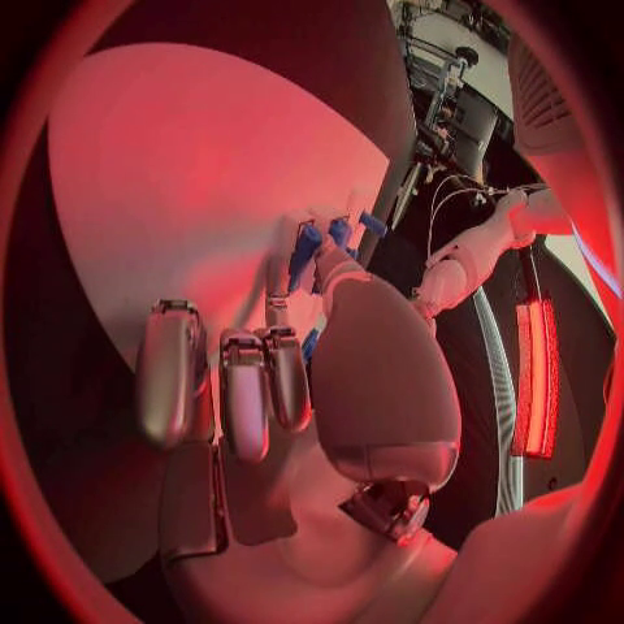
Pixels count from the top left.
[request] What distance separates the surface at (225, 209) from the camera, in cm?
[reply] In camera coordinates, the surface at (225, 209) has a depth of 7.5 centimeters.
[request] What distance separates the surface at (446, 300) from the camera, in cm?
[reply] In camera coordinates, the surface at (446, 300) has a depth of 31.2 centimeters.
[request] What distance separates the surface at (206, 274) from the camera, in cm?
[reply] In camera coordinates, the surface at (206, 274) has a depth of 8.4 centimeters.
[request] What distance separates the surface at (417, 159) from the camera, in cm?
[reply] In camera coordinates, the surface at (417, 159) has a depth of 49.8 centimeters.
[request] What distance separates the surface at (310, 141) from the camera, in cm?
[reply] In camera coordinates, the surface at (310, 141) has a depth of 9.6 centimeters.
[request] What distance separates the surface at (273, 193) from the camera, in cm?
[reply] In camera coordinates, the surface at (273, 193) has a depth of 9.6 centimeters.
